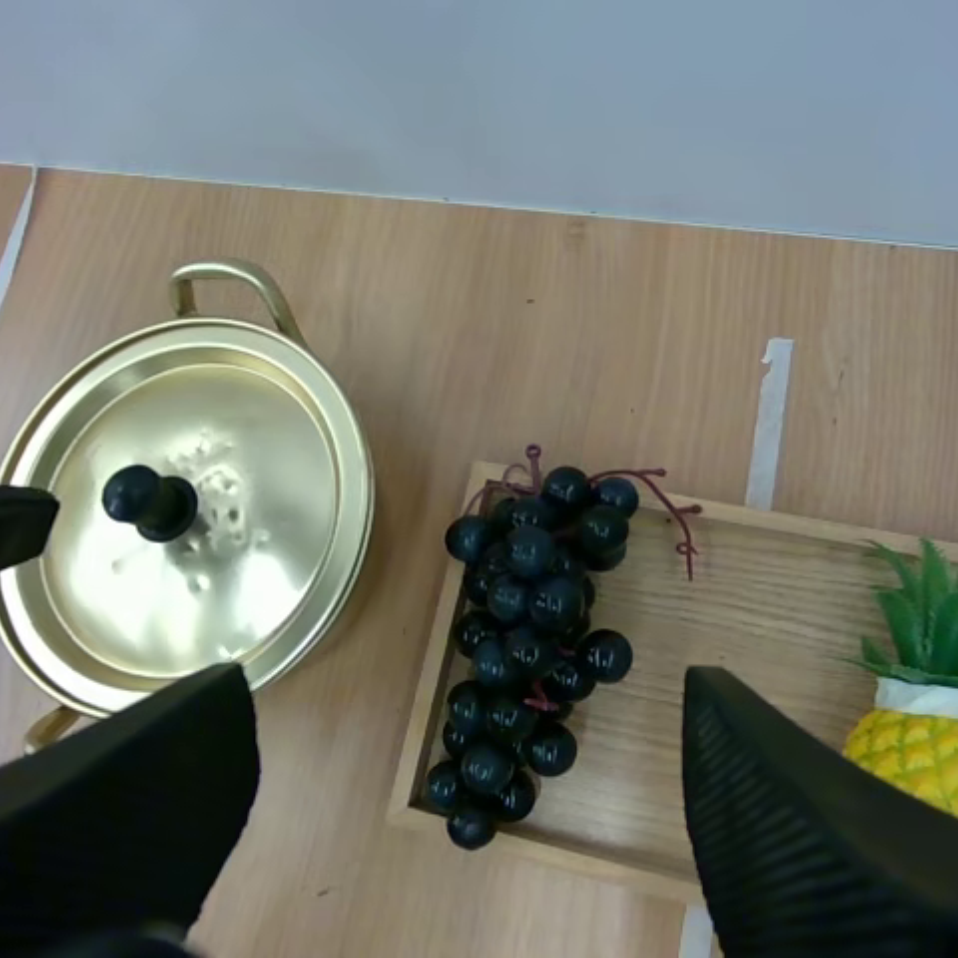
[request] Thinking about the actual objects, which is larger, the black knob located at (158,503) or the lid?
[reply] the lid
[request] with the black knob as reference, is the pineapple up or down in the image
[reply] down
[request] Looking at the frame, which way is the lid from the pineapple, up or down?
[reply] up
[request] Toward which side of the frame must the lid be moved to get to the pineapple? Say left or right.
[reply] right
[request] For the black knob to end up horizontally centred in the image, which way sideways does it need to move?
[reply] right
